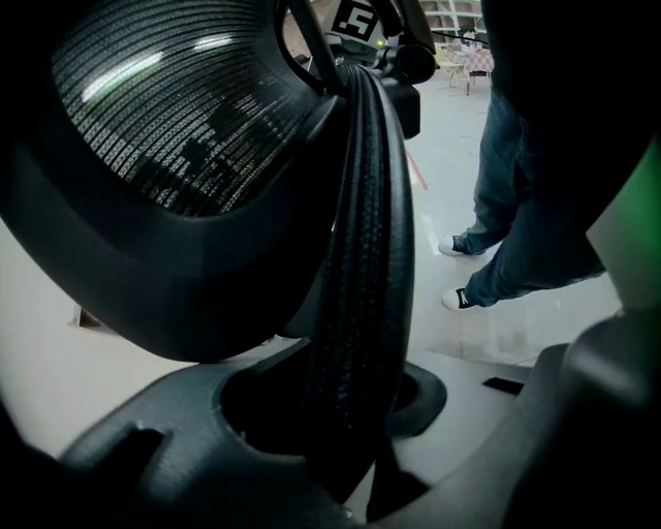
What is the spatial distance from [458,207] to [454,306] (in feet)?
2.410

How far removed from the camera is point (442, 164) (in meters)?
1.086

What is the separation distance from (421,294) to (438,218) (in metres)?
0.572

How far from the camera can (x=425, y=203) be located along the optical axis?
1051 mm

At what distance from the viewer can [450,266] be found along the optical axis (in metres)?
0.844

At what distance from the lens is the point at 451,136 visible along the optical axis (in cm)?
112.8

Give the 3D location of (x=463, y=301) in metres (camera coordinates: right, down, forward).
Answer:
(0.744, 0.217, 0.709)

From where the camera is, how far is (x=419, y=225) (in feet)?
3.326

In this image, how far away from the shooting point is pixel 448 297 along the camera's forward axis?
76.8 centimetres

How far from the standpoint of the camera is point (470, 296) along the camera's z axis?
670 mm

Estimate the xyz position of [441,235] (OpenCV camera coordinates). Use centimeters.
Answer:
(75.9, -18.9, 93.2)

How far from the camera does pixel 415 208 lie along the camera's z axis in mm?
1067

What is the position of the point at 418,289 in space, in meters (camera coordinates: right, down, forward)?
(0.542, 0.168, 0.879)

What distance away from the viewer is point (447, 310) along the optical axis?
768 mm
